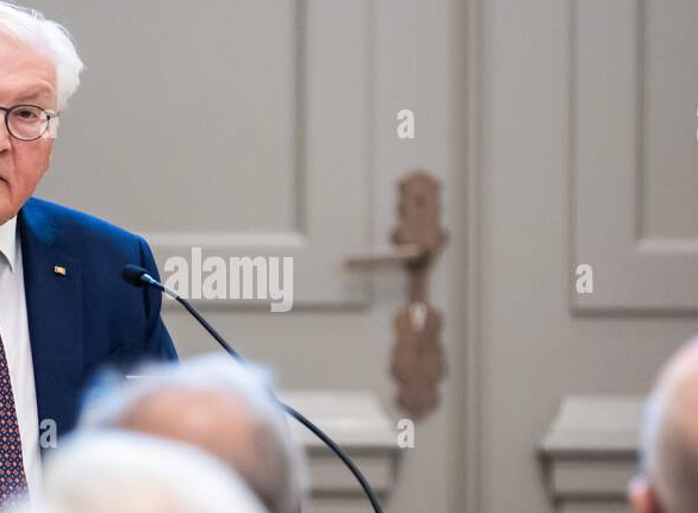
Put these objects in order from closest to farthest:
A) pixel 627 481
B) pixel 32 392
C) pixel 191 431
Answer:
pixel 191 431 < pixel 32 392 < pixel 627 481

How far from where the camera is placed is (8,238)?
19.6 feet

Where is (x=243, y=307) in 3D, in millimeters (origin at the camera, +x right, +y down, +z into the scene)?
(-240, 117, 8480)

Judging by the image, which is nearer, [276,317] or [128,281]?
[128,281]

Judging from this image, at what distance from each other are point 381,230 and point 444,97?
0.34 meters

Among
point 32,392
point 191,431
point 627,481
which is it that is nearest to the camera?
point 191,431

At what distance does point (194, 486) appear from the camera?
246 centimetres

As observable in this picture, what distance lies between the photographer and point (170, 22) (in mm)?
8583

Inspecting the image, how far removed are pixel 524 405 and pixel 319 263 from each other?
57 centimetres

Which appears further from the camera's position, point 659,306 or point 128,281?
point 659,306

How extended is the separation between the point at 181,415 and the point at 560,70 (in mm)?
5555

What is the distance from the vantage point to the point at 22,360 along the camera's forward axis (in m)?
5.79

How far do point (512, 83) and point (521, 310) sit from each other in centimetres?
53

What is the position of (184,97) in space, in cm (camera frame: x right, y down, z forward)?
(-38, -37, 857)

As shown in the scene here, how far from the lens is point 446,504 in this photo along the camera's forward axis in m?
8.49

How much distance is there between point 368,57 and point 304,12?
181 mm

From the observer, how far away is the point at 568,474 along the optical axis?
840 cm

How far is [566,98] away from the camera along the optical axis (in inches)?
341

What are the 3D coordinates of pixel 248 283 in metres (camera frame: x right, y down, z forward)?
(-0.23, 0.06, 8.49)

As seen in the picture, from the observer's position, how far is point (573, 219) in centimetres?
864

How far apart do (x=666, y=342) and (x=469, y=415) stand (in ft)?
1.59

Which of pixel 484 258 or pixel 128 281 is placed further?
pixel 484 258

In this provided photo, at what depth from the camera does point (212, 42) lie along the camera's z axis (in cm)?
858
